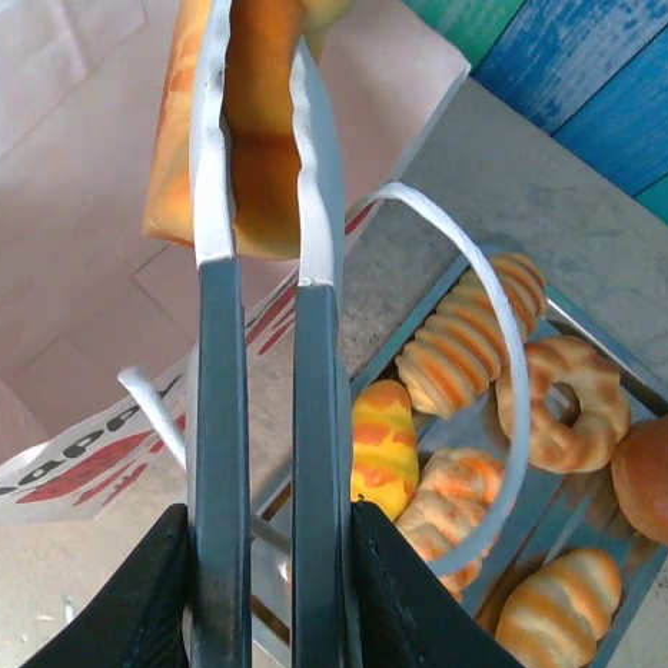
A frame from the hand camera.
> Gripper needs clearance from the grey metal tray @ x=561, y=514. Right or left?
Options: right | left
left
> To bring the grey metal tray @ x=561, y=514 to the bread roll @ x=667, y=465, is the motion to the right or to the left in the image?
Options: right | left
right
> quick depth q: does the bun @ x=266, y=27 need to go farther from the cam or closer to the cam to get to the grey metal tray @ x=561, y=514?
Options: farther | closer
farther
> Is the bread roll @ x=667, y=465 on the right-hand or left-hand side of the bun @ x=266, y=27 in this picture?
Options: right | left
right
